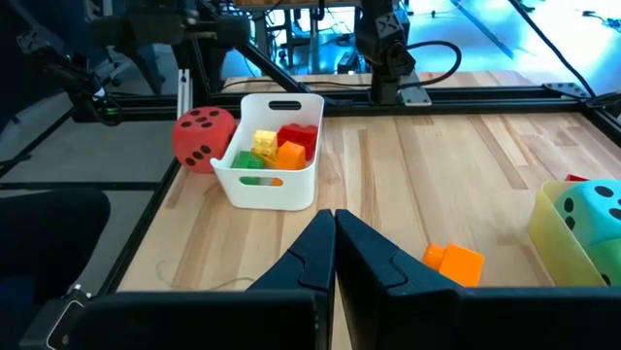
Prompt: From the camera, how far is the surface at x=611, y=35? (in m)
Response: 2.94 meters.

Prompt: Is it the case that the surface at x=261, y=96 is closer to the camera than the surface at x=496, y=25? (yes/no)
Response: Yes.

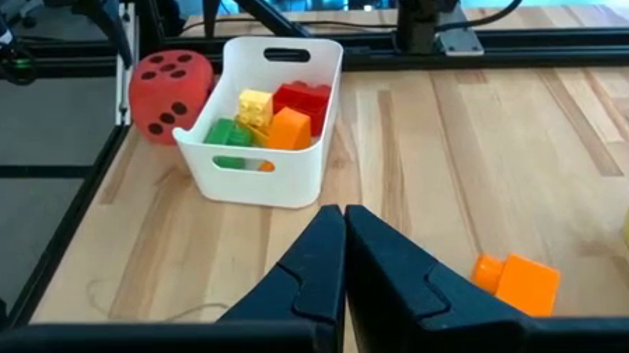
Prompt: From the camera, how far is the surface at x=552, y=34? (in m)
Response: 0.63 meters.

Prompt: Is it the case that the surface at x=10, y=199 is closer to the camera than the surface at x=624, y=247? (yes/no)
Response: No.

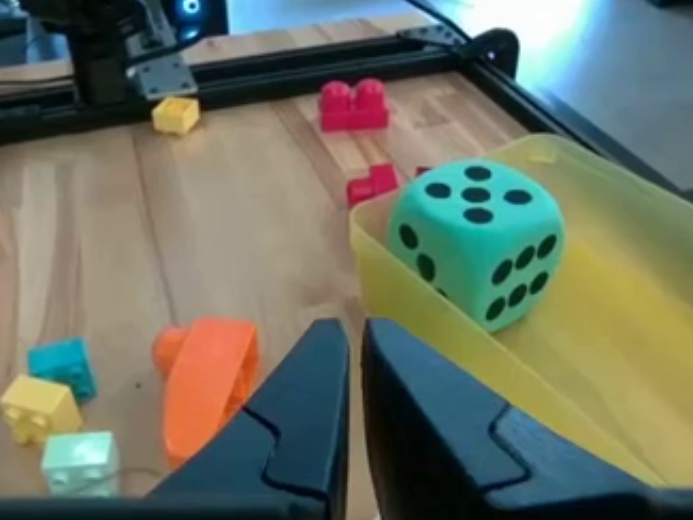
Prompt: From the camera, how far is the surface at x=263, y=90? (in m)
Response: 0.69 meters.

Prompt: Is it the case that the surface at x=340, y=408 is closer to the camera than the surface at x=384, y=137? (yes/no)
Response: Yes.

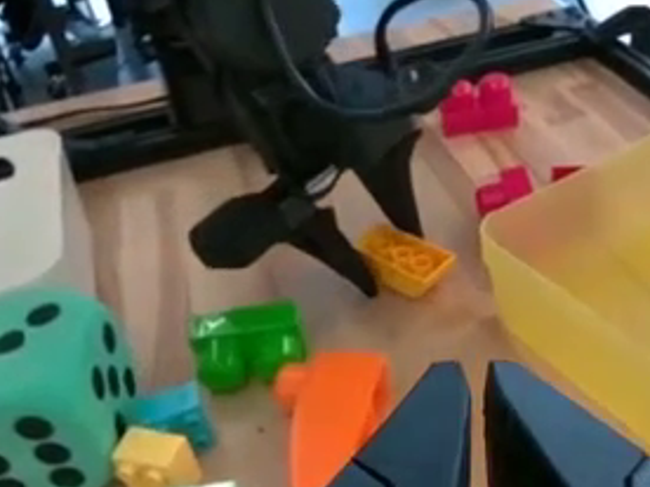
Prompt: From the camera, how far is the surface at x=556, y=250? (in m)
Response: 0.46 meters.

Prompt: Is it the case that the surface at x=78, y=144 is closer to the camera than the surface at x=290, y=34? (yes/no)
Response: No.

